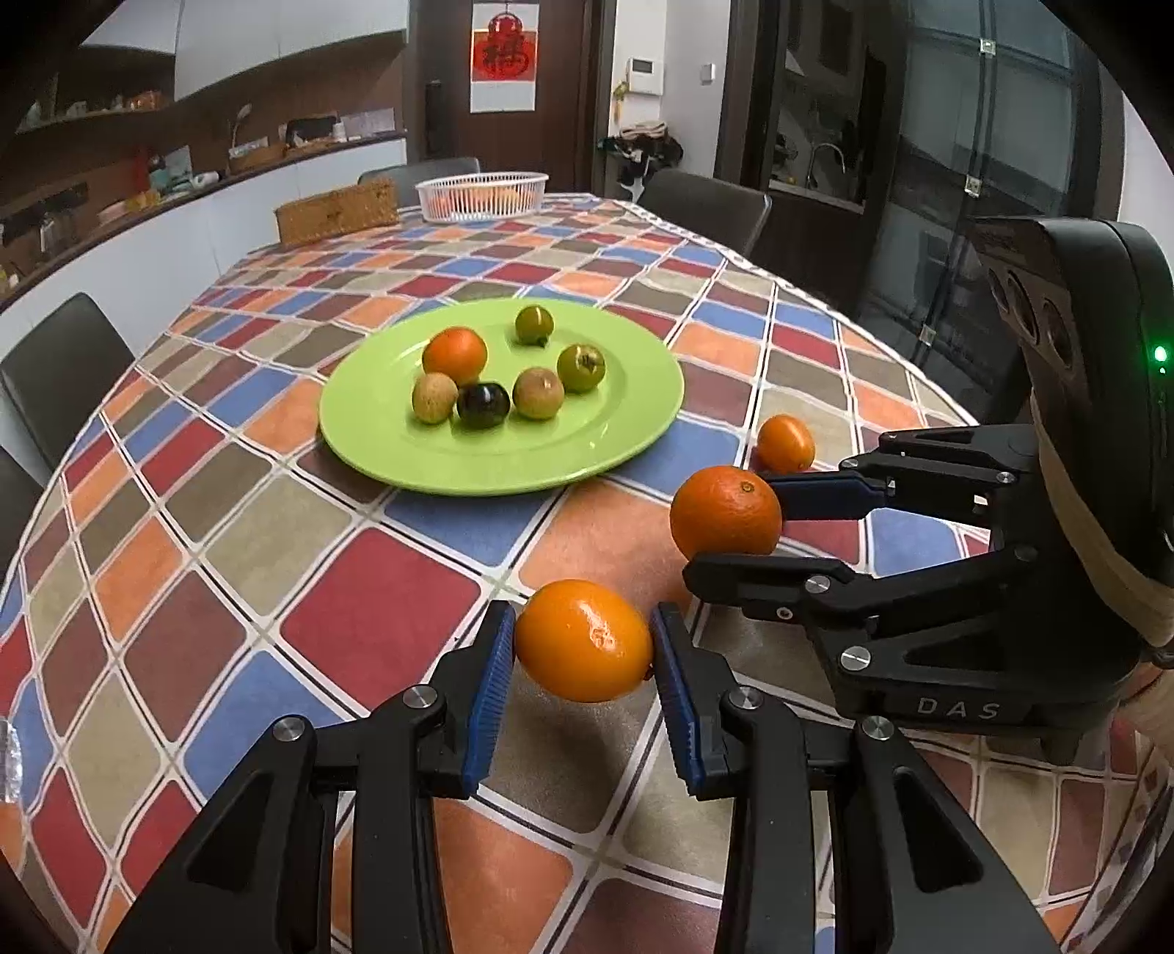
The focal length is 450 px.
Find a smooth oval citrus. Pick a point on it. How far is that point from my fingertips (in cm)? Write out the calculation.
Where the fingertips would meet: pixel (581, 616), depth ~ 13.1 cm
Smooth oval citrus: pixel (582, 641), depth ~ 10.8 cm
Forward = object depth - fingertip depth = 10.8 - 13.1 = -2.3 cm
Right of the fingertips ~ 0.0 cm
Down from the fingertips ~ 0.0 cm
Straight-line distance = sqrt(forward**2 + right**2 + down**2) = sqrt((-2.3)**2 + 0.0**2 + 0.0**2) = 2.3 cm
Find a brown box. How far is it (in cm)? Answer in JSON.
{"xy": [337, 211], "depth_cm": 66.6}
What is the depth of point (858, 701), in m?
0.078
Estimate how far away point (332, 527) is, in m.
0.194
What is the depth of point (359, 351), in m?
0.277
